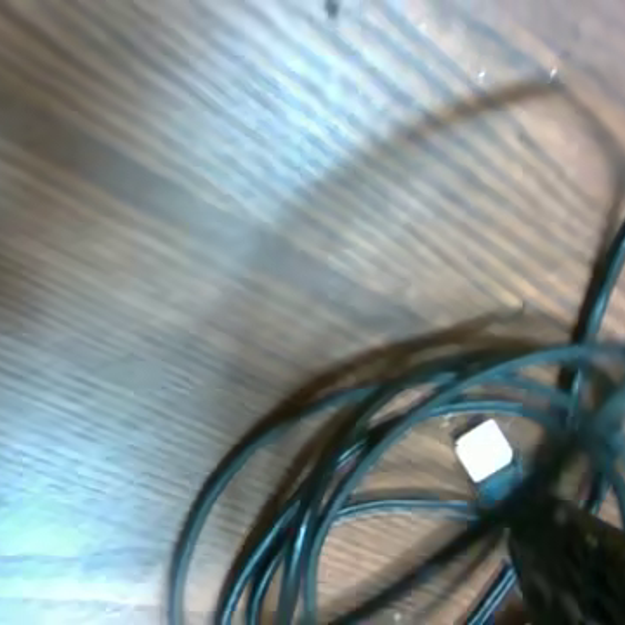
tool tip to the small white plug at (483, 453), distance please
In mm, please.
100
